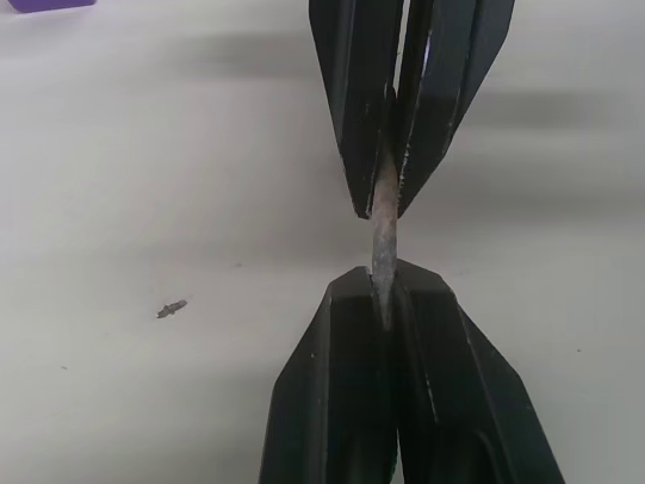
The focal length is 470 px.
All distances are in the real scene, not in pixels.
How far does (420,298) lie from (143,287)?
7.8cm

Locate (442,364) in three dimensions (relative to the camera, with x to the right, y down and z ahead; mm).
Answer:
(16, 17, 64)

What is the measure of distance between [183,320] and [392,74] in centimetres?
7.6

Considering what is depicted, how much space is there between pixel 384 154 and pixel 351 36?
23mm

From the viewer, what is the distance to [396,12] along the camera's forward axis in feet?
0.25

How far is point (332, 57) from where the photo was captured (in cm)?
7.8

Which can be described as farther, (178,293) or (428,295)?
(178,293)

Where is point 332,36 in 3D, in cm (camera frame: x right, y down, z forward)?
(0.2, -3.4, 7.7)

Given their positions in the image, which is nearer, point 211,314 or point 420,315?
point 420,315

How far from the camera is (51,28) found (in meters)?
0.17

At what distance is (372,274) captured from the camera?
89mm

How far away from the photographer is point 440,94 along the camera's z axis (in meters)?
0.08

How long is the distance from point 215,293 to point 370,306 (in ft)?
0.18

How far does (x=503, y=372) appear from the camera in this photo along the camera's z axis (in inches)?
2.56

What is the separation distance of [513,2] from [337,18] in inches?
1.15

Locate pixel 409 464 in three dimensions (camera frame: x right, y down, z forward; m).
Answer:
(0.012, 0.031, 0.066)

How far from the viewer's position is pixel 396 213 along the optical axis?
0.299ft

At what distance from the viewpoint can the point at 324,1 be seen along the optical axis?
0.08m

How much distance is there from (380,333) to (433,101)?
0.132ft

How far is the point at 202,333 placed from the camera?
4.45 inches

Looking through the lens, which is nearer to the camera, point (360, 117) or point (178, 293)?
point (360, 117)
